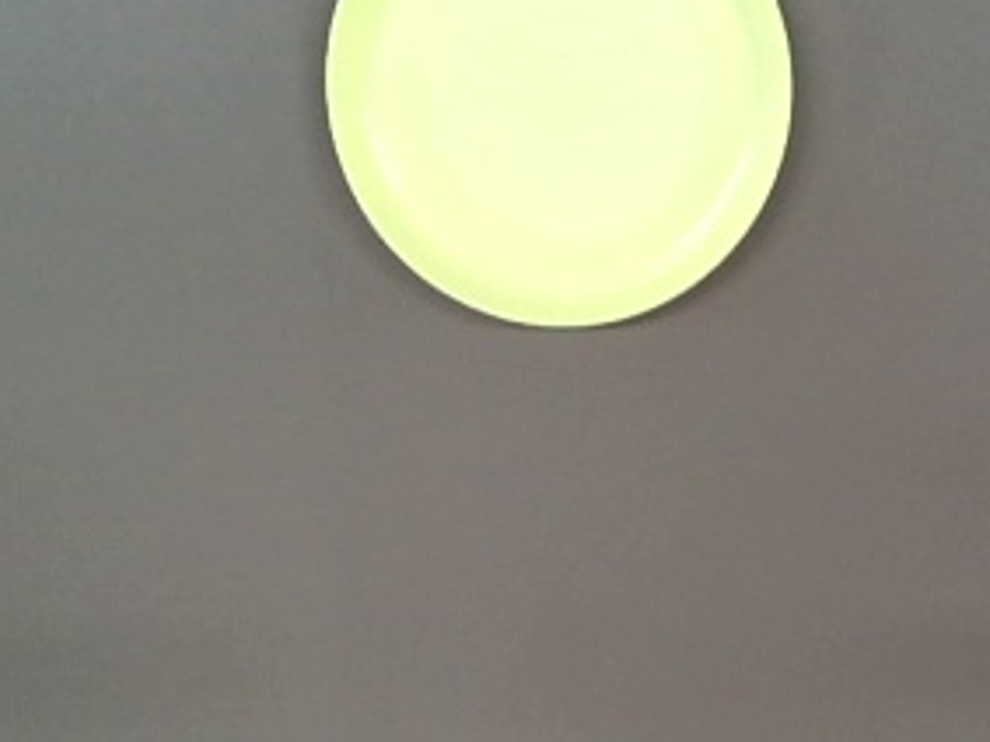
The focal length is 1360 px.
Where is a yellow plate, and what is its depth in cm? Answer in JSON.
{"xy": [561, 50], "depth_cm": 54.3}
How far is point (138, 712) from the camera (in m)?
0.64
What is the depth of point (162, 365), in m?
0.59
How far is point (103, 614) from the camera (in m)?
0.62
